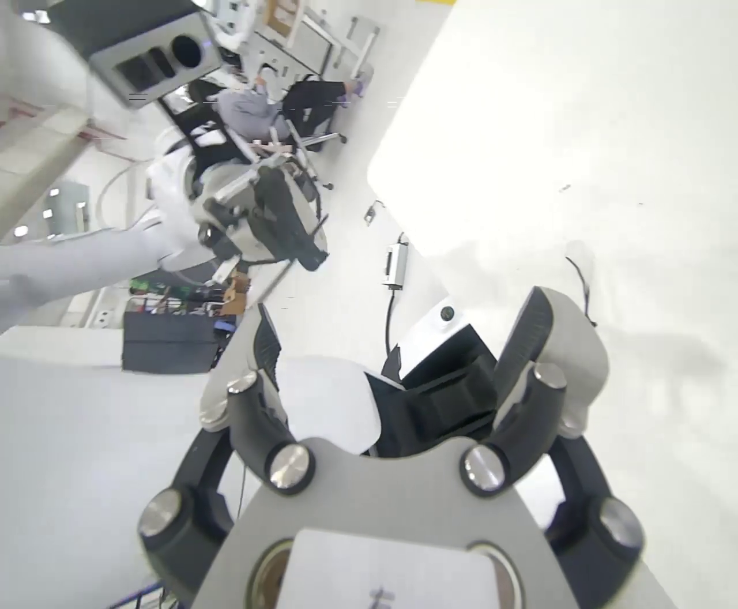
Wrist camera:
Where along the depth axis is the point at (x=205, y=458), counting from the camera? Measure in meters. 0.067 m
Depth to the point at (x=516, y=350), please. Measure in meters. 0.089 m
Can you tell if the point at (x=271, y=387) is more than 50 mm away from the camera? yes
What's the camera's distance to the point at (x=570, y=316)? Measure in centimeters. 8.4 cm
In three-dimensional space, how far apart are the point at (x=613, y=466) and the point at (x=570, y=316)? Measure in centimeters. 28.0 cm
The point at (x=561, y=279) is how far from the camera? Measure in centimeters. 30.7 cm
